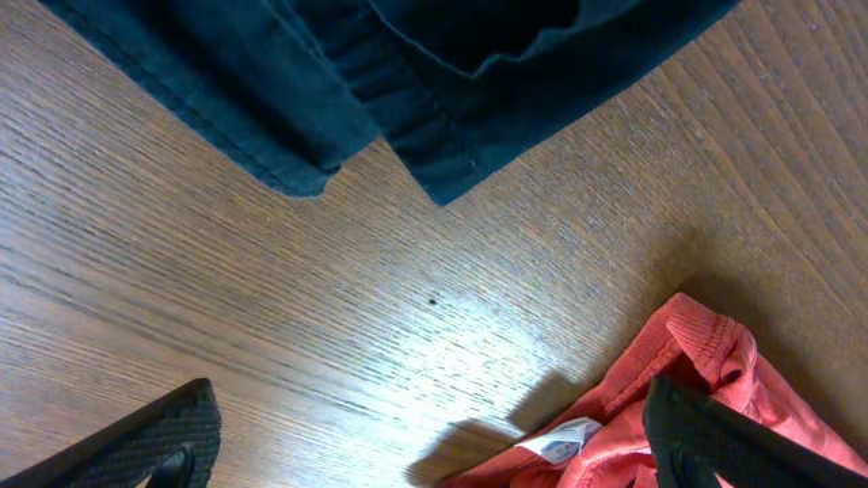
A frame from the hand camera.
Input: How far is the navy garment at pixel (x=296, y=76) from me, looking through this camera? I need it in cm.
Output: 9.0
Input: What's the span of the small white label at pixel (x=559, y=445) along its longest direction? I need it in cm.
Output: 3.3
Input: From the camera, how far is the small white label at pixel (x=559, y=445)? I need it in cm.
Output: 20.3
